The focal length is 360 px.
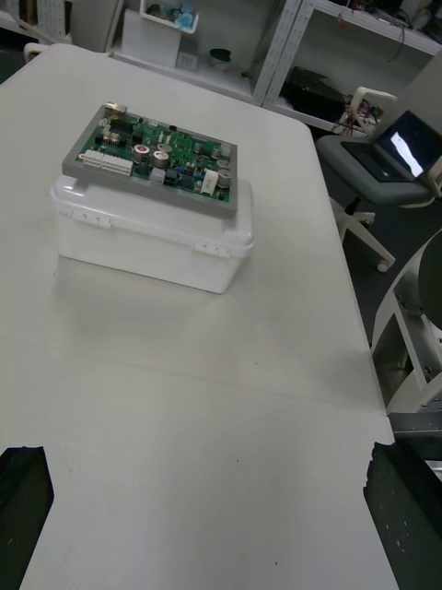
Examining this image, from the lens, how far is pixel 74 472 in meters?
0.330

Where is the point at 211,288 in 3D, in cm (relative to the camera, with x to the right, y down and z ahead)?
(-0.9, -0.8, 50.8)

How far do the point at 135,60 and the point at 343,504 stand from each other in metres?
2.811

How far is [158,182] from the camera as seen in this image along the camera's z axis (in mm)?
405

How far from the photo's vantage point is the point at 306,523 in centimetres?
36.0

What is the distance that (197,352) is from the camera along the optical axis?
0.452 m

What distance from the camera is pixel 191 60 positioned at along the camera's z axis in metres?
2.503

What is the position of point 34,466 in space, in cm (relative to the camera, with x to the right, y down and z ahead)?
(-4.5, 4.3, 8.8)

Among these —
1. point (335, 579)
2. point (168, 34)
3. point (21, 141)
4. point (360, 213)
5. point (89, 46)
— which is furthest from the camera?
point (168, 34)

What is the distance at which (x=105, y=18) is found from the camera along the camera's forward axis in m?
1.041

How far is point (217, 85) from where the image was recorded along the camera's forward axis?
2.533 metres

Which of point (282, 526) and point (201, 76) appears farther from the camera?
point (201, 76)

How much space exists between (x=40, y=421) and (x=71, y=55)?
37.66 inches

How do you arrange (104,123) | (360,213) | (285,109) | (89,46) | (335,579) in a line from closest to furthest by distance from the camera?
1. (335,579)
2. (104,123)
3. (89,46)
4. (360,213)
5. (285,109)

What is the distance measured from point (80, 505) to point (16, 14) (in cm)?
285.3

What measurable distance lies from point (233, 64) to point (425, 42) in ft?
4.108

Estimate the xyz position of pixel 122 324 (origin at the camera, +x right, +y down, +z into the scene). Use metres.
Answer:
(-0.117, 0.039, 0.447)

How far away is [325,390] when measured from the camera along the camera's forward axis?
472 millimetres

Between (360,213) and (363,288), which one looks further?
(360,213)

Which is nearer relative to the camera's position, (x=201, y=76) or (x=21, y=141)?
(x=21, y=141)

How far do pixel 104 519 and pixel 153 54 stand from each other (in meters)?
2.795

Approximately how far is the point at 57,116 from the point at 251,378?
2.092ft

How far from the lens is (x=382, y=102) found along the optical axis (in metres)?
1.726
